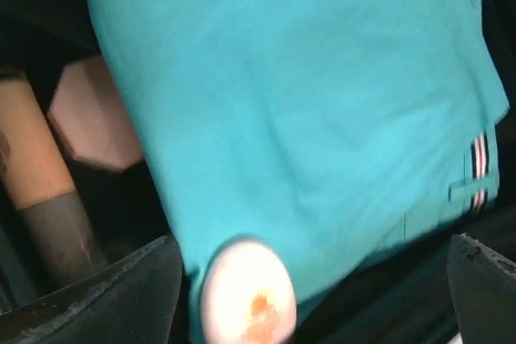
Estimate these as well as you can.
From the camera's view, which way should the gripper move to reach the brown tube: left or right? Left
Suppose the picture is rotated 270 degrees clockwise. Is the brown tube then in the bottom or top half? Bottom
